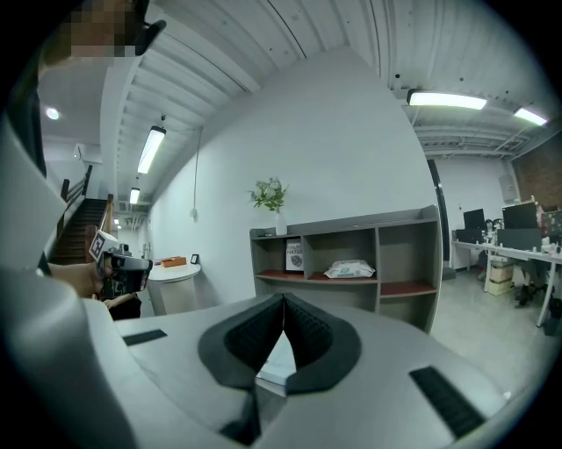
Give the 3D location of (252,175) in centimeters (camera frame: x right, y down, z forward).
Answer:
(-22.3, -36.3, 93.1)

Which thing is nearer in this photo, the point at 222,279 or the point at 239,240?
the point at 239,240

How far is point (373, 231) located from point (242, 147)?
3.635 ft

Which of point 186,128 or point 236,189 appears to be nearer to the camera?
point 236,189

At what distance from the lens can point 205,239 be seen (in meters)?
1.230

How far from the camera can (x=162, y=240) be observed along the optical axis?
214.3 cm

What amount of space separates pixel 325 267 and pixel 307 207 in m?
0.333

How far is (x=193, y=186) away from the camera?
55.65 inches

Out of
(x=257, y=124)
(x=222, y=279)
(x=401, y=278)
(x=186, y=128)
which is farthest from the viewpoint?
(x=186, y=128)

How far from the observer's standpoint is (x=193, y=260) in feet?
4.289

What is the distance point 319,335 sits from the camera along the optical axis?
6.1 cm

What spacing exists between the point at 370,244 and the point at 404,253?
0.171m

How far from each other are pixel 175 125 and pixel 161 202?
5.684 ft

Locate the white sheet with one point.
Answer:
(279, 362)

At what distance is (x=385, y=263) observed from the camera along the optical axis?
0.516 metres

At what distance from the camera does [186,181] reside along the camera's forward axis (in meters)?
1.539

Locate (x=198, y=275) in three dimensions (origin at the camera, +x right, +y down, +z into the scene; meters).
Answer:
(-0.949, 0.576, 1.304)

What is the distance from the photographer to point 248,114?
1005 mm
